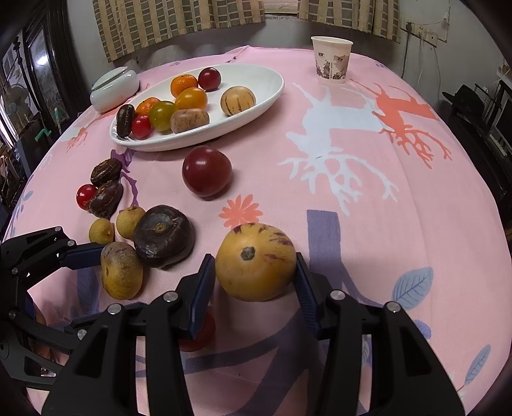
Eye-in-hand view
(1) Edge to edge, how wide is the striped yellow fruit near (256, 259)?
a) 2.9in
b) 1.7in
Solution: b
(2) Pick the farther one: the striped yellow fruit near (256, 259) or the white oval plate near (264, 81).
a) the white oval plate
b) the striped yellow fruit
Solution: a
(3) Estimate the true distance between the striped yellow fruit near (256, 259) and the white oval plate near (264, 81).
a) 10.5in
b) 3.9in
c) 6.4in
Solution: a
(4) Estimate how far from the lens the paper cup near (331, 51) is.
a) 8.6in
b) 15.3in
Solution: a
